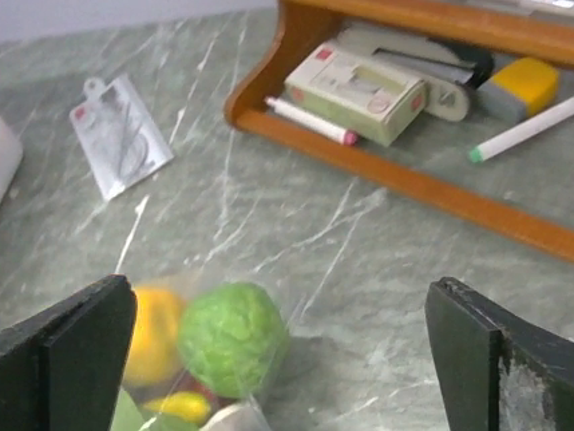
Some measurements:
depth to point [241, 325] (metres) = 0.367
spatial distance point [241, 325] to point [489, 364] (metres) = 0.279
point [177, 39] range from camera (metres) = 0.713
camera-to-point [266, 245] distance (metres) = 0.495
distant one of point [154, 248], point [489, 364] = point [154, 248]
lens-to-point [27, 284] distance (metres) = 0.561
